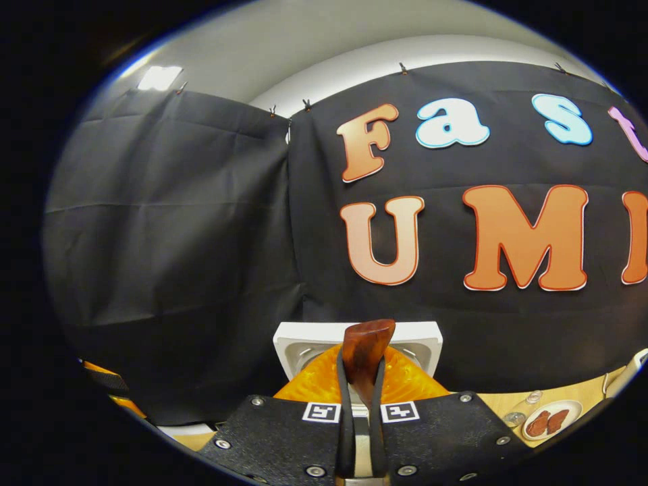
Operator: Quick check: how far is the cooker lid at column 424, row 334 from the spot at column 273, row 279, in cm? Number only.
Robot: 73.6
Operator: Quick check: how far is the spot at column 455, row 227 from the spoon handle at column 366, row 343, in cm? Number only.
Robot: 52.0
Operator: Quick check: how far is the spot at column 262, row 218 from the spot at column 480, row 170, in cm? Number only.
Robot: 80.8
Operator: Quick check: how far is the spot at column 233, row 337 from the spot at column 419, row 237, in cm? Number only.
Robot: 76.7
Operator: So how far away from us is the spoon handle at column 366, row 343 in this picture, in cm? Number only.
Robot: 9.9
Operator: What depth does the camera see the spot at column 262, row 218 at, in cm? Number only.
Robot: 87.7
Operator: Looking at this photo, what's the depth of the spot at column 455, row 227, in cm? Number only.
Robot: 49.1
